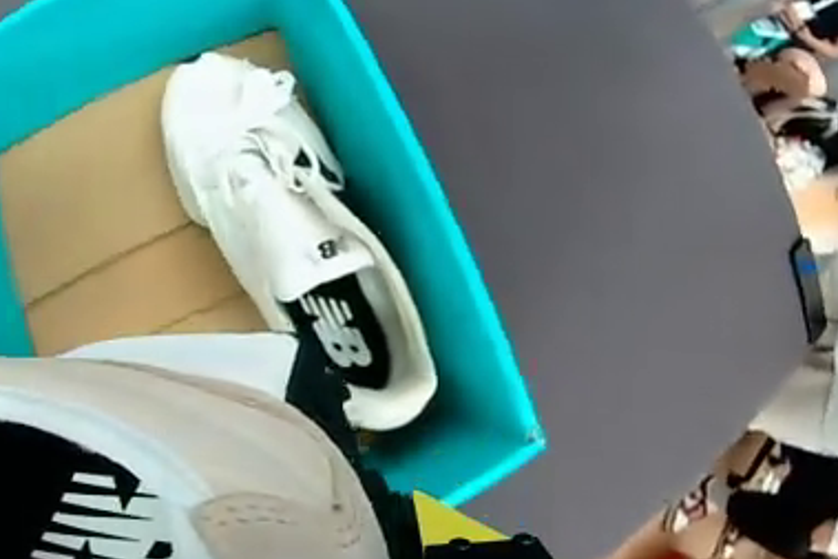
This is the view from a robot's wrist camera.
<question>If the image were mirrored left-to-right, which side would the logo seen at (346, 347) be on relative to the shoebox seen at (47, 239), left or right?</question>
<answer>left</answer>
<question>To narrow the gap between the shoebox and the logo by nudging only the logo, which side of the logo do you touch, left or right, in the camera's view?</question>
<answer>right</answer>
<question>Pushing a blind up over this picture from the bottom, which disappears first: the shoebox or the logo?</question>
<answer>the logo</answer>
<question>Should someone behind the camera, looking the same way, grab the shoe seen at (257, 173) with their right or left hand if they want to reach across their body?</question>
<answer>right</answer>
